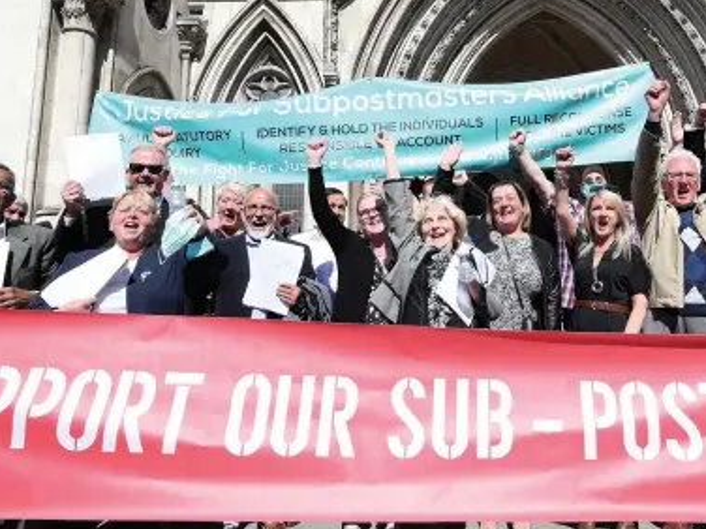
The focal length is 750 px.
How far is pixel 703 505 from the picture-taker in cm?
278

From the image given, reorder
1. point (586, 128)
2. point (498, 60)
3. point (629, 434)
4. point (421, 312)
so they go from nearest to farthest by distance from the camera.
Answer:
1. point (629, 434)
2. point (421, 312)
3. point (586, 128)
4. point (498, 60)

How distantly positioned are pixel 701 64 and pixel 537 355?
1276cm

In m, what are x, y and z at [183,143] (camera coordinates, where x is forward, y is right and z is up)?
(7.51, -1.60, 1.17)

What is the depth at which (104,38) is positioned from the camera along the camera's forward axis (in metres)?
11.8

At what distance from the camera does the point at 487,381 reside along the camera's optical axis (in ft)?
10.3

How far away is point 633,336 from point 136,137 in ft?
19.2

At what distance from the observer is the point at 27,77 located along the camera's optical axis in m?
10.4

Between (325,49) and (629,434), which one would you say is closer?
(629,434)

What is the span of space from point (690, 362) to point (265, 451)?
5.97 ft

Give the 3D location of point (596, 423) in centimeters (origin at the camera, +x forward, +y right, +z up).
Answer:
(298, 100, -66)

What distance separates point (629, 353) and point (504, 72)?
692 inches

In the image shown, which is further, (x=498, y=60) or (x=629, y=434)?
(x=498, y=60)

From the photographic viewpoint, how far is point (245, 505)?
117 inches

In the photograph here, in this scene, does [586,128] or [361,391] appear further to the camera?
[586,128]

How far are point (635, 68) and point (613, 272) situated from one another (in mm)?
3756

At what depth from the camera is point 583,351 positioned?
124 inches

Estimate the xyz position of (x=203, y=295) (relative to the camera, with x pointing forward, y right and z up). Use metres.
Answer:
(4.40, -0.83, -0.18)

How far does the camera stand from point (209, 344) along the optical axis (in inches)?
130

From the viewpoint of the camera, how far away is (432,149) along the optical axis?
7.04 m

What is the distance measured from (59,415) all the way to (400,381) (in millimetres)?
1363

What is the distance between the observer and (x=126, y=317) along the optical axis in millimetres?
3357

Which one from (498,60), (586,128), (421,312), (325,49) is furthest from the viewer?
(498,60)
